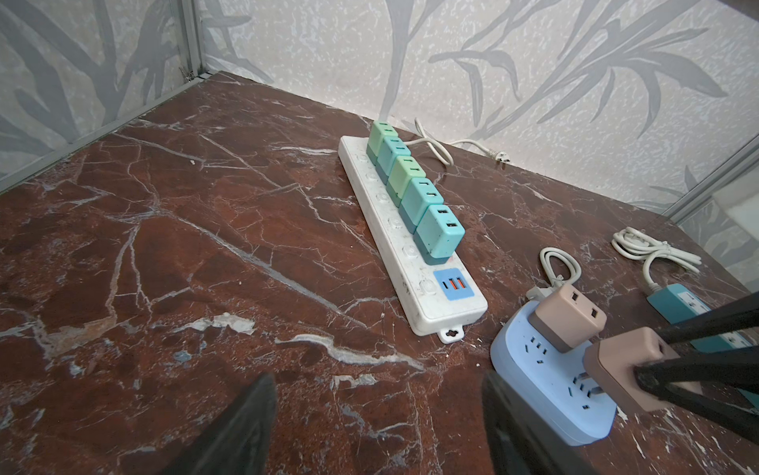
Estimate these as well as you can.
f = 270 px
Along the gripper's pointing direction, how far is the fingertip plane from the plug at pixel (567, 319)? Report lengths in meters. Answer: 0.115 meters
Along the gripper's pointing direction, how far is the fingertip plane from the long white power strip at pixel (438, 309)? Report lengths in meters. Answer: 0.126 meters
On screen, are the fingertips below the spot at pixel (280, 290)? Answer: yes
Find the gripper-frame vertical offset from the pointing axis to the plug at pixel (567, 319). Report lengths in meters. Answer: 0.078 meters down
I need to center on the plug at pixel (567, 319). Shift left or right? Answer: right
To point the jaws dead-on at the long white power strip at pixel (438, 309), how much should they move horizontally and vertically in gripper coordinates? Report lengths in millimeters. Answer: 57 millimeters to the right; 76 millimeters down
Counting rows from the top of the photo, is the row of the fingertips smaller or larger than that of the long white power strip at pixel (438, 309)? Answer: larger
